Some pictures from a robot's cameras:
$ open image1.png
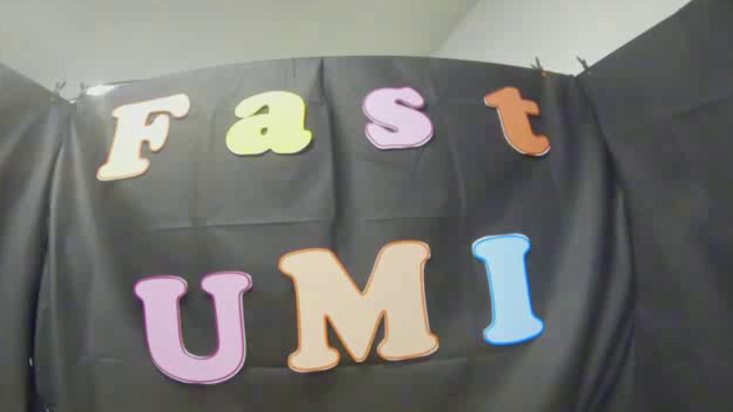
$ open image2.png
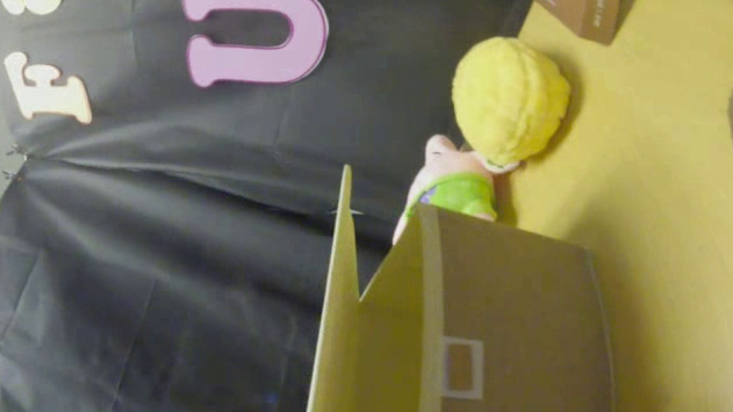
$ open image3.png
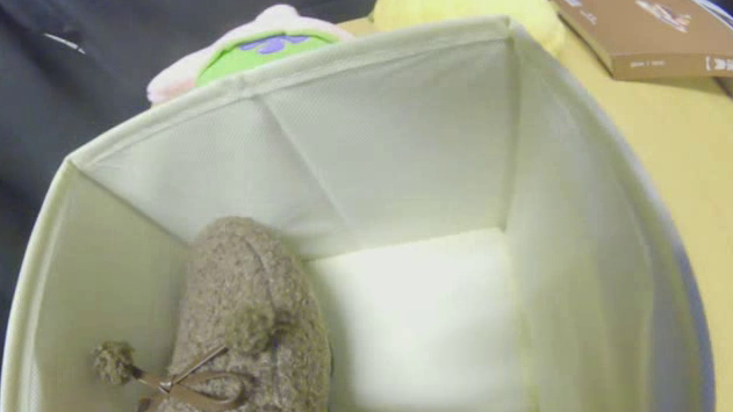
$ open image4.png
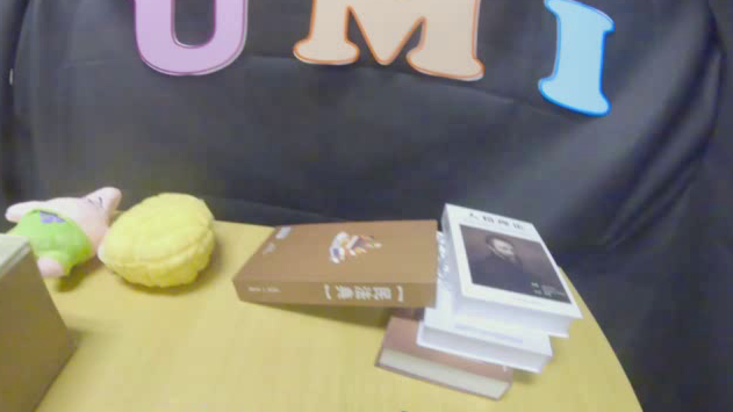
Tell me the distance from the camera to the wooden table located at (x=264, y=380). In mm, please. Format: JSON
{"value_mm": 361}
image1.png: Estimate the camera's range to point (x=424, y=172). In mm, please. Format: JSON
{"value_mm": 1030}
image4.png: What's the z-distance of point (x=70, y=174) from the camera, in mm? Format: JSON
{"value_mm": 754}
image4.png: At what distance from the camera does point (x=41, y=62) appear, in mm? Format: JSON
{"value_mm": 618}
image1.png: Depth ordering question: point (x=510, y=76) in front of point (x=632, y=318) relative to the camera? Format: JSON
{"value": false}
